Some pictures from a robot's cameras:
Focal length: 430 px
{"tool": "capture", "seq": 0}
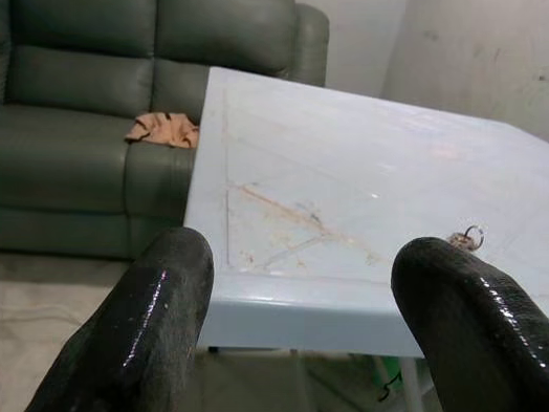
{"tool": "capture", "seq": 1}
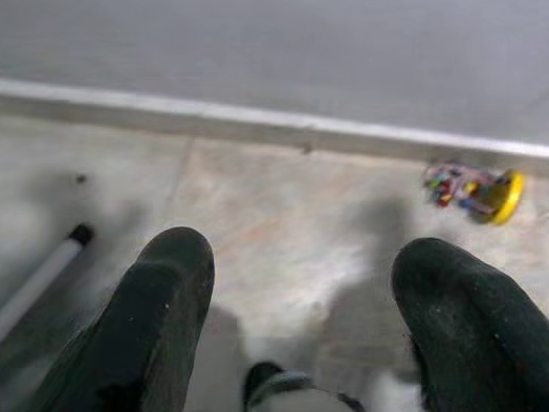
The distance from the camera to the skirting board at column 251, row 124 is 59 cm.
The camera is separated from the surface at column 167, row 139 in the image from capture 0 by 124 cm.
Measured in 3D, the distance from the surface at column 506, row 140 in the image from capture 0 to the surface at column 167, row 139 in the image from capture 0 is 87 cm.
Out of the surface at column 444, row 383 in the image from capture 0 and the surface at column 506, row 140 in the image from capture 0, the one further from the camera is the surface at column 506, row 140 in the image from capture 0.
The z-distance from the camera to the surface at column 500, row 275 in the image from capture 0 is 8 cm.
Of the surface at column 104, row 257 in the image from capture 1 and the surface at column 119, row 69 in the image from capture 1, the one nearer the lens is the surface at column 119, row 69 in the image from capture 1.
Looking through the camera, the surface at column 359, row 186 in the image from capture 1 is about 67 cm away.
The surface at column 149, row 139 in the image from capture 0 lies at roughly 123 cm from the camera.
